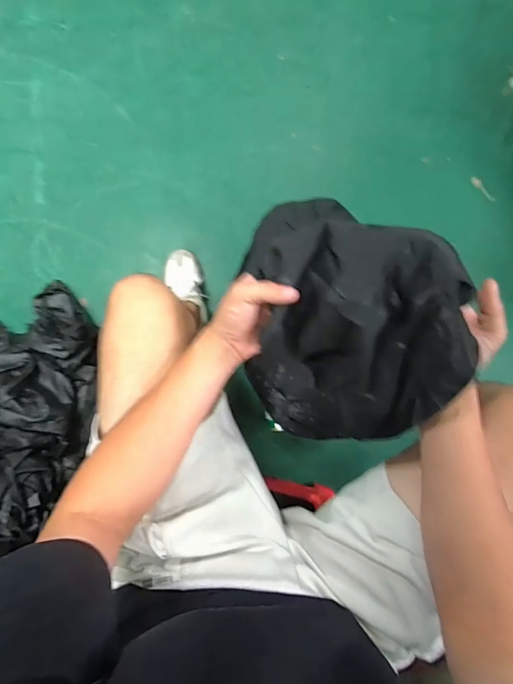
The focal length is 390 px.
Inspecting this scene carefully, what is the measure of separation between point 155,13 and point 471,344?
4.490 feet

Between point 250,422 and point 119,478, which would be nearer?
point 119,478

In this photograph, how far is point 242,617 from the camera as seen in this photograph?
0.346 metres

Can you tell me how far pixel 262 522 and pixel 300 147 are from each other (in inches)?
38.59

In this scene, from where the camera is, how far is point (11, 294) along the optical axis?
1.046 m

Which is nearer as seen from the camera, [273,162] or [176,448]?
[176,448]

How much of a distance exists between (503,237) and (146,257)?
3.234 ft

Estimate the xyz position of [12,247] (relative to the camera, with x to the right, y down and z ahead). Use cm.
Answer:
(-67.6, -26.3, 107.1)

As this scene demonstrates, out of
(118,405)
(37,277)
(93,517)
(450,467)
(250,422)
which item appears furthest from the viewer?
(37,277)

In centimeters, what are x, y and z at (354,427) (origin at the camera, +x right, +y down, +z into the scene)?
(13.1, 11.3, 51.4)

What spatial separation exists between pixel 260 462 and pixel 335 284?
0.618 meters

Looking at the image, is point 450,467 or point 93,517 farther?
point 450,467

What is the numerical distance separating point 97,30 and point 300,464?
1388 millimetres

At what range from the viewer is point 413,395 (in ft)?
1.387

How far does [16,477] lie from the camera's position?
2.744 feet

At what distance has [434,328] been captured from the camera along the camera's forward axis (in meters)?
0.397

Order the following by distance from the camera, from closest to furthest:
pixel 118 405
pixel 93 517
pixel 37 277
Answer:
pixel 93 517 → pixel 118 405 → pixel 37 277

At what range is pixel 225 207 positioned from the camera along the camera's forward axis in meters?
1.090

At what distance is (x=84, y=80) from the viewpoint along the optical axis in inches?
45.57

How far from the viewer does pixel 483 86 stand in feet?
3.917

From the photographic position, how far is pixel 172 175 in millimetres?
1053

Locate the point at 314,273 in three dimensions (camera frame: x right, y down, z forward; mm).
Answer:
(67, -79, 442)

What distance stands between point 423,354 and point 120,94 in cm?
119.8
